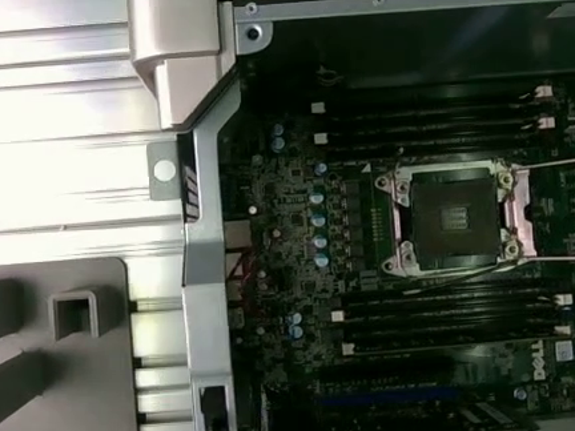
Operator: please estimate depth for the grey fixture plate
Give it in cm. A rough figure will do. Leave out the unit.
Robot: 35
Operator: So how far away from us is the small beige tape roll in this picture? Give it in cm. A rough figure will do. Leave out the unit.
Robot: not in this picture
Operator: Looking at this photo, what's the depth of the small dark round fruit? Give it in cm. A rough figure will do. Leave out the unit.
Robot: not in this picture
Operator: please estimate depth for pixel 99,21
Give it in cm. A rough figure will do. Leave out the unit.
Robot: 37
